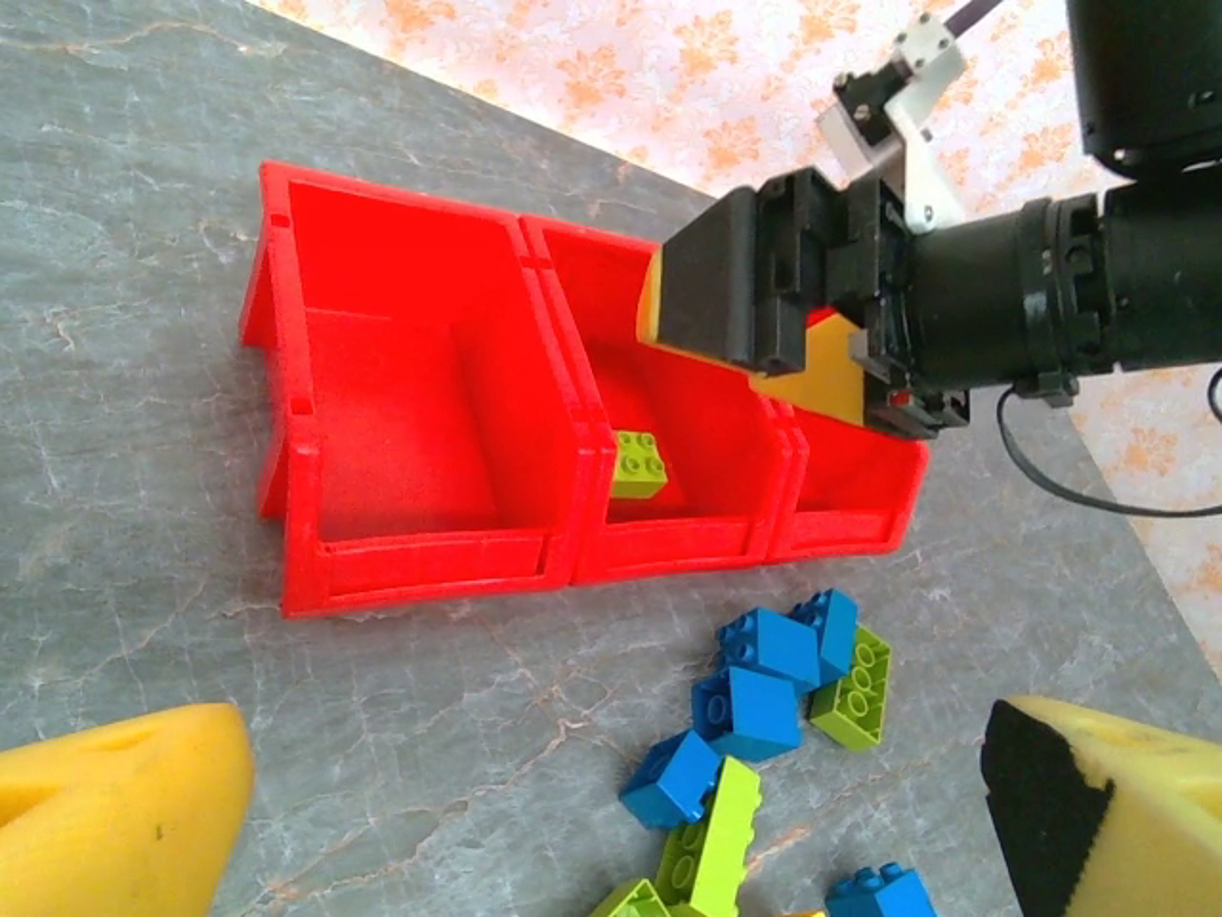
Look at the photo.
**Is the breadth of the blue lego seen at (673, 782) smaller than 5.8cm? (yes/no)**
Yes.

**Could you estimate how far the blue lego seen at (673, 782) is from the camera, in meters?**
0.305m.

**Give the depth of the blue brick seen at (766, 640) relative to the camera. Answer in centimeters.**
36.9cm.

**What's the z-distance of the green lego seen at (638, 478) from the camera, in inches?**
15.7in.

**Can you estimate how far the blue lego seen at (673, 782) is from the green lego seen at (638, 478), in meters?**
0.154m.

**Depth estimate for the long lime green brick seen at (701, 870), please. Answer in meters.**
0.290m.

